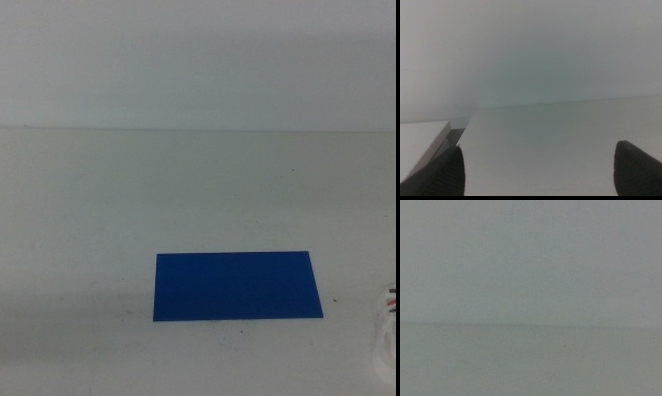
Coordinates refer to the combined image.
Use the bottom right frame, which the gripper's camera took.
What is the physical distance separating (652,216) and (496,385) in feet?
0.840

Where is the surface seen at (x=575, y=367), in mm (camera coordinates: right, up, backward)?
(44, -70, -556)

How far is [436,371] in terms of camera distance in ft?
1.735

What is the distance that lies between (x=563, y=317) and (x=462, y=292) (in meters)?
0.122

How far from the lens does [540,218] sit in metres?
0.615

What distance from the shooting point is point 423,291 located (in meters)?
0.645

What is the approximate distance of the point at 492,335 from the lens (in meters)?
0.609

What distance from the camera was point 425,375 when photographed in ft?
1.707

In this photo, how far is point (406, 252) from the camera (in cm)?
62.6

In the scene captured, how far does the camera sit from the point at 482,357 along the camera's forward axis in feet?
1.840

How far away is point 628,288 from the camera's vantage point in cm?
65.2

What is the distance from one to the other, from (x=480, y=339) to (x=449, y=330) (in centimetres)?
3.9

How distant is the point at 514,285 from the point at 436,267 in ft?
0.298

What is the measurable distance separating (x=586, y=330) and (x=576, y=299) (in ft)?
0.133

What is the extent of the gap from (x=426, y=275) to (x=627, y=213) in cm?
23.2

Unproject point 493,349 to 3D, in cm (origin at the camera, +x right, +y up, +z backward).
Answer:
(-3.9, -5.3, -57.9)

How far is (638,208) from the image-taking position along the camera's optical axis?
614 millimetres

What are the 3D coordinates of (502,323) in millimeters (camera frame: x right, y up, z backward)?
(-34, -30, -661)
